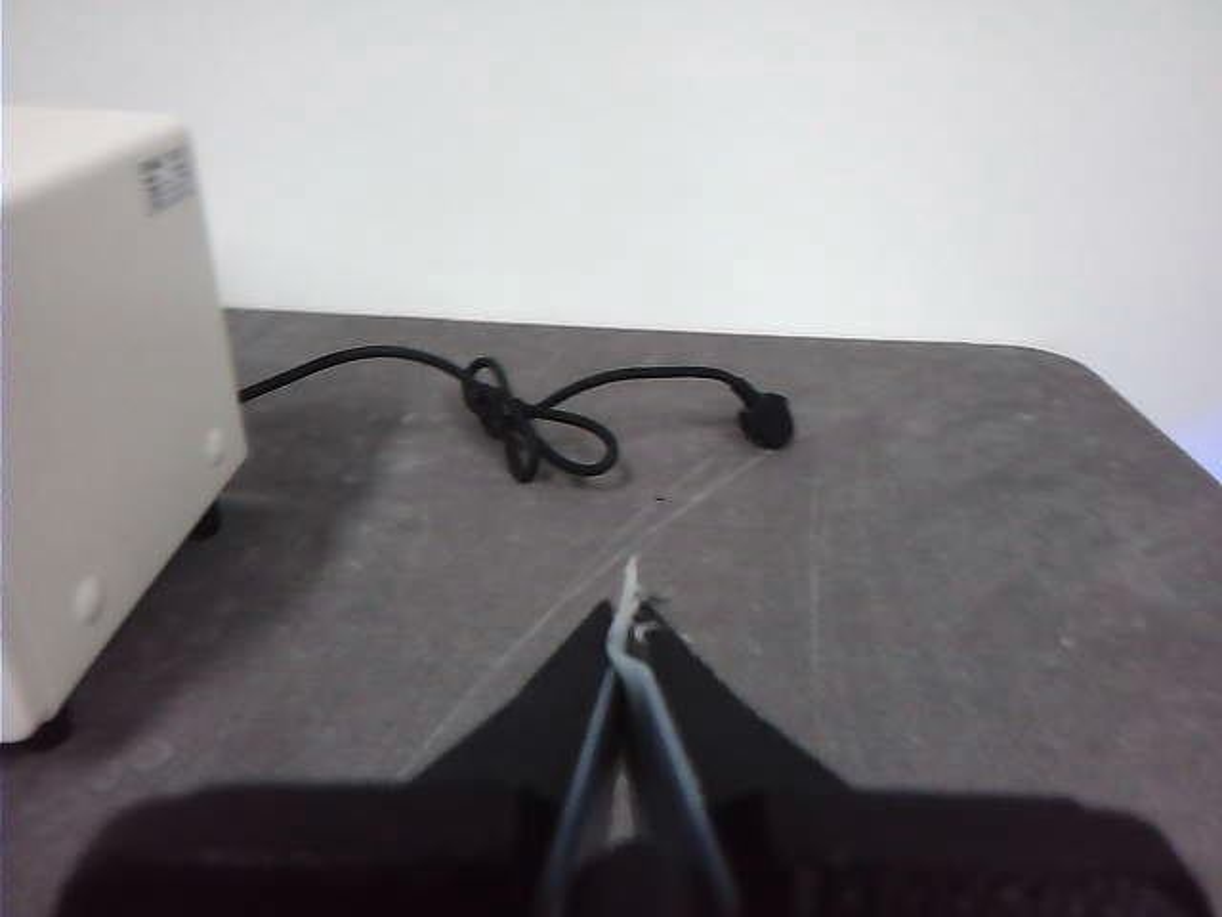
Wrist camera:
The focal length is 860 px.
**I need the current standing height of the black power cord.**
approx. 1.6 inches

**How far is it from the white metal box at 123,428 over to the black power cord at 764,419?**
approx. 14.4 inches

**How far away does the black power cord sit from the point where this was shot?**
approx. 22.2 inches

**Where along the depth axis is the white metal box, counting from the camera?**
approx. 13.4 inches

